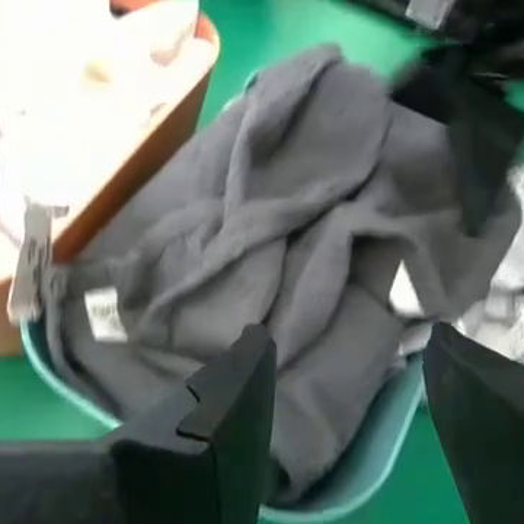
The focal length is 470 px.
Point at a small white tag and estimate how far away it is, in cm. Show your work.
Location: (106, 328)
Opposite edges: (98, 288), (111, 340)
Size in pixels = sqrt((111 - 98)^2 + (340 - 288)^2) = 54 px
True size: about 2.9 cm
Depth = focal length * true size / size in pixels = 470 * 2.9 / 54 = 25.2 cm
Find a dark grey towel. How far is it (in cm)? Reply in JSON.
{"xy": [268, 230], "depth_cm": 23.2}
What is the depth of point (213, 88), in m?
0.494
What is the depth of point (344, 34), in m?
0.609
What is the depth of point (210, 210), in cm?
24.5
